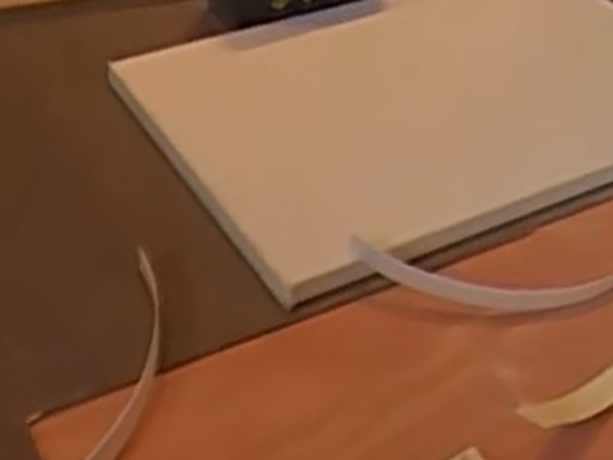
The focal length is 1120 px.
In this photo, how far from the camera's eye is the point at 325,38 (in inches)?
41.57

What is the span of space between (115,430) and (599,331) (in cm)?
34.2

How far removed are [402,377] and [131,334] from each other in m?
0.186

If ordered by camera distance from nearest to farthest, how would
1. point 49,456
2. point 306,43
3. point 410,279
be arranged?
point 49,456 → point 410,279 → point 306,43

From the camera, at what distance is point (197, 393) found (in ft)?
2.513

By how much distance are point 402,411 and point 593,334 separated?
0.157 metres

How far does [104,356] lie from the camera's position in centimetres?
76.8

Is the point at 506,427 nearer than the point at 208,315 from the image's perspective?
Yes

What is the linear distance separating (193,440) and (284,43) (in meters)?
0.469

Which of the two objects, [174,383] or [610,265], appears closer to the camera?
[174,383]

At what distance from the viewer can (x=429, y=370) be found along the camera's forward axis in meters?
0.771

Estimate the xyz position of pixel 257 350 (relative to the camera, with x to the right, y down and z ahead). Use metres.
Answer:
(-0.034, 0.084, 0.794)

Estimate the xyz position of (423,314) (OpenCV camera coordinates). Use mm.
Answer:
(84, 61, 812)

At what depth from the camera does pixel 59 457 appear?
712 mm

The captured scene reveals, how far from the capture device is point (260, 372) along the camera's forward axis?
2.546ft

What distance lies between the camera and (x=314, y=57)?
1.066 m

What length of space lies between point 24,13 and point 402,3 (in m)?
0.373

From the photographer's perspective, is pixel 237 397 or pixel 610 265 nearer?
pixel 237 397

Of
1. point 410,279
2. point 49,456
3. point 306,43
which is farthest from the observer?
point 306,43

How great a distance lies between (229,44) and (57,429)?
1.629 feet

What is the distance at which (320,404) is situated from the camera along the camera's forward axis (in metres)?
0.757

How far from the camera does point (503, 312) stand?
2.654ft

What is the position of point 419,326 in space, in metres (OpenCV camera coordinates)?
(0.081, 0.070, 0.806)
